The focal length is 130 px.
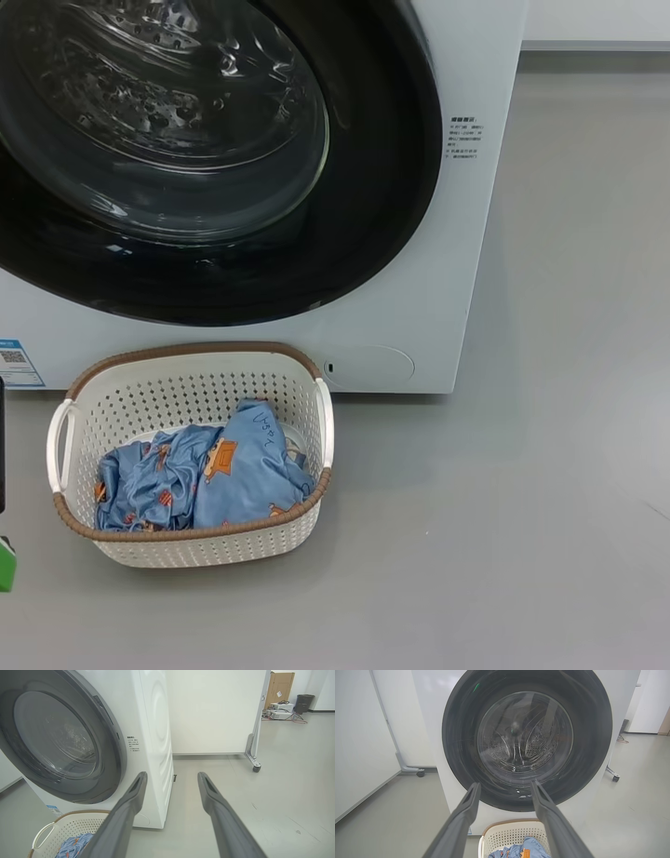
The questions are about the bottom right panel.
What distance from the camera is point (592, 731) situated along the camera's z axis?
35.3cm

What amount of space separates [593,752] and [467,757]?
1.268ft

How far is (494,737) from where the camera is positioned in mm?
430

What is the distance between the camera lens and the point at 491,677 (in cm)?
30.1

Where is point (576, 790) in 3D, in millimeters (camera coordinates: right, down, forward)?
(255, 68, 437)

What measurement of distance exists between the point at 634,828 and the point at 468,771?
35.98 inches

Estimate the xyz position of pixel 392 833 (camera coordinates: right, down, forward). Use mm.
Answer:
(-561, 325, 631)

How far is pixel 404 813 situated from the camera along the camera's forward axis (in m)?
0.744

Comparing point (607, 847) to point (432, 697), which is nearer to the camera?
point (432, 697)

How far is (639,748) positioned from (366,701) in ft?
10.225

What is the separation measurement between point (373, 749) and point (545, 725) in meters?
1.115

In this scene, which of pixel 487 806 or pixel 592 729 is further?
pixel 487 806

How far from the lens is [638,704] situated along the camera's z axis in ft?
7.749

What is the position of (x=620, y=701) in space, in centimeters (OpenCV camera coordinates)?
(33.6, -19.5, 34.8)

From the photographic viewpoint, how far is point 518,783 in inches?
18.94

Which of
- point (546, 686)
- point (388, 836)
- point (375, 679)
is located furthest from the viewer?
point (375, 679)

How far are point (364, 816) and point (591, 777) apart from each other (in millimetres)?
1178

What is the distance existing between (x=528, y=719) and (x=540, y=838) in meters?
0.501

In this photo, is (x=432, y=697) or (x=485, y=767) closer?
(x=432, y=697)

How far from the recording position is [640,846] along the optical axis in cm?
56.7

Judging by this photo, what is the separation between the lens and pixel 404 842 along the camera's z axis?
0.590 m

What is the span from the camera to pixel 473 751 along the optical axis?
1.371 ft

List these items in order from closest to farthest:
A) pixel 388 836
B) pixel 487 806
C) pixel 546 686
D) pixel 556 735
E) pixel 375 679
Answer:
1. pixel 546 686
2. pixel 556 735
3. pixel 487 806
4. pixel 388 836
5. pixel 375 679
